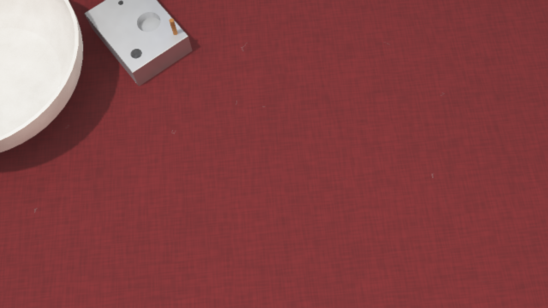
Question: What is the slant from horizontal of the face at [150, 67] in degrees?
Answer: 89

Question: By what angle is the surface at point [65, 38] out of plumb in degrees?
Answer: 44

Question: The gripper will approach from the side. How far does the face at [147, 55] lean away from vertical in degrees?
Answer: 89

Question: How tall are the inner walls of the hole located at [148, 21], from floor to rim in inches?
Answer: 0.3

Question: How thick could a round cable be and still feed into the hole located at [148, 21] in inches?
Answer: 0.9

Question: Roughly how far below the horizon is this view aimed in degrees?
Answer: 68

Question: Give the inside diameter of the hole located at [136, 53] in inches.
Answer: 0.4

